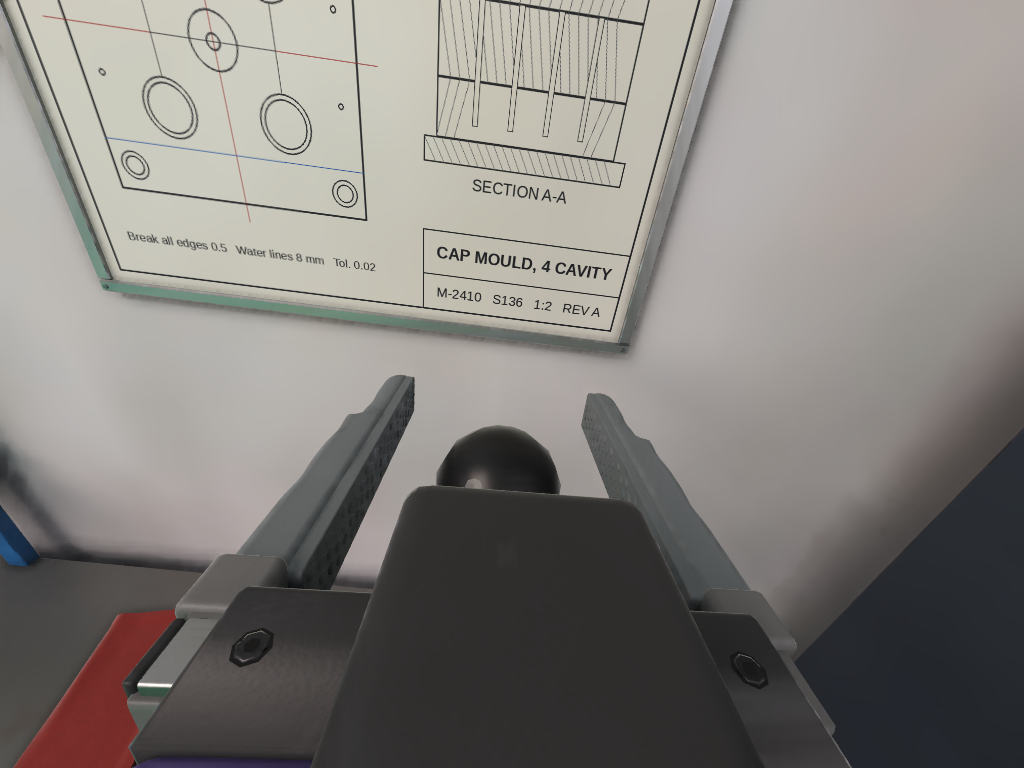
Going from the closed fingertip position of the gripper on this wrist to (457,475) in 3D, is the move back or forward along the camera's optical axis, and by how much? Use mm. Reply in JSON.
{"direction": "back", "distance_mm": 63}

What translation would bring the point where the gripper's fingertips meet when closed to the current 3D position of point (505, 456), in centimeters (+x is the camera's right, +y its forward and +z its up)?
(0.3, -6.3, -1.2)

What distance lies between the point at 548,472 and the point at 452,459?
0.028 meters

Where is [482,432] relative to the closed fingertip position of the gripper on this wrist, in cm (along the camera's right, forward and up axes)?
(-0.4, -5.3, -0.7)

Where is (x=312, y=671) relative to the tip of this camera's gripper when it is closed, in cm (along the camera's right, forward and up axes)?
(-2.0, -12.1, -2.8)

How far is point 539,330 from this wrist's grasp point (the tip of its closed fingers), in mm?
300

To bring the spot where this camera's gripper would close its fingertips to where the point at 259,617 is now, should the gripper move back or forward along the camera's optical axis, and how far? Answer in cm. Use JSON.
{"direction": "back", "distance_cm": 11.6}

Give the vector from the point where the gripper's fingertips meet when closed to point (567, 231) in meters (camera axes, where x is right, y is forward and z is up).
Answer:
(0.064, 0.232, 0.169)

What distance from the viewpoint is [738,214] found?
15.63 inches

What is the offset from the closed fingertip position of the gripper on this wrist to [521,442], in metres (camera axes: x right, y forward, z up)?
(0.008, -0.057, -0.009)

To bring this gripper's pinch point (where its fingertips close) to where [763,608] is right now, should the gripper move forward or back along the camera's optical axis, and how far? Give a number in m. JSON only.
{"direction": "back", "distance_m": 0.096}

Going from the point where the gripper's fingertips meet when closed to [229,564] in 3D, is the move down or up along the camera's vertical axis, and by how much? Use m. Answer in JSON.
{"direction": "down", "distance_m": 0.024}

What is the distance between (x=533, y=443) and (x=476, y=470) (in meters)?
0.020

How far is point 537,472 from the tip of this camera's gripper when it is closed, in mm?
65

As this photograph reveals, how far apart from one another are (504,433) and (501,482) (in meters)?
0.016

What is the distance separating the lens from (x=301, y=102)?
0.351 m

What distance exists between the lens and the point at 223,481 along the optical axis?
1.983ft

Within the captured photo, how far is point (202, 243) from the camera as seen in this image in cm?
41.5

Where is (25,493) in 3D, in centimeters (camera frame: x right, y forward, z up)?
(-80.7, 62.8, -18.2)

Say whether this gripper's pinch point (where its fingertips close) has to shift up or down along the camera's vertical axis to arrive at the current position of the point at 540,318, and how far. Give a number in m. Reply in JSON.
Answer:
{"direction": "up", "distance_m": 0.086}
